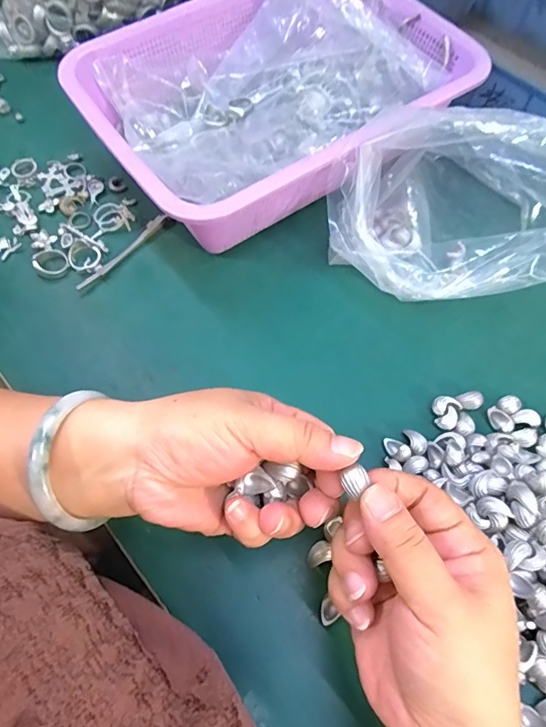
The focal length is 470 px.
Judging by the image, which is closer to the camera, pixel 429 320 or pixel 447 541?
pixel 447 541

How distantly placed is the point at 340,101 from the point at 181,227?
0.572ft

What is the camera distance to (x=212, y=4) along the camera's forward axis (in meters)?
0.42

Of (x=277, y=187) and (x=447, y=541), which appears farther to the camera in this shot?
(x=277, y=187)

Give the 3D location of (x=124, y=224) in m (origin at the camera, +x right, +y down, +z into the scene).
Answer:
(-0.128, -0.119, 0.400)

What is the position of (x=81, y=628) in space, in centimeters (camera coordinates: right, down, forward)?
(-7.5, 10.4, 17.9)

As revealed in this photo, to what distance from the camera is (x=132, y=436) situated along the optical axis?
0.21 metres

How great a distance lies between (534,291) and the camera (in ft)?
1.24

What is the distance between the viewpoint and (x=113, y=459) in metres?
0.21

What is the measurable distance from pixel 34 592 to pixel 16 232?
0.32 meters

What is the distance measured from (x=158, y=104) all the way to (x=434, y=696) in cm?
46.2

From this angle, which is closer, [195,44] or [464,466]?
[464,466]

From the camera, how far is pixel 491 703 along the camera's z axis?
0.17 meters

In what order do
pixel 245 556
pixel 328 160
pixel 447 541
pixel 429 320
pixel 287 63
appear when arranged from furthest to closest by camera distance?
pixel 287 63
pixel 429 320
pixel 328 160
pixel 245 556
pixel 447 541

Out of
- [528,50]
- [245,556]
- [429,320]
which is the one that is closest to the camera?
[245,556]

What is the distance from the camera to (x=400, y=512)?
20.1cm

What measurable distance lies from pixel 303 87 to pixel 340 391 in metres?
0.27

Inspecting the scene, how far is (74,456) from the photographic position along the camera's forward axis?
0.699 feet

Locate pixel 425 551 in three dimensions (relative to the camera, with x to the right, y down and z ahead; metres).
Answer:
(0.062, 0.077, 0.191)

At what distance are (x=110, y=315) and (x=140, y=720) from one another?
0.889 feet

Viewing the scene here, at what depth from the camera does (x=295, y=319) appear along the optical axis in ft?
1.21

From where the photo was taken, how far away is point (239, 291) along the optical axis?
38.1cm
